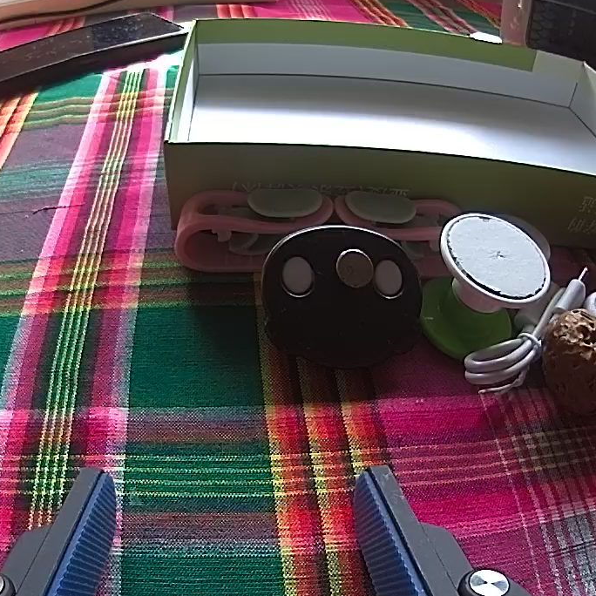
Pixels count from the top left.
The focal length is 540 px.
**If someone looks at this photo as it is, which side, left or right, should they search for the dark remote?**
left

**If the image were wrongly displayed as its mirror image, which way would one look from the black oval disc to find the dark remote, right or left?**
right

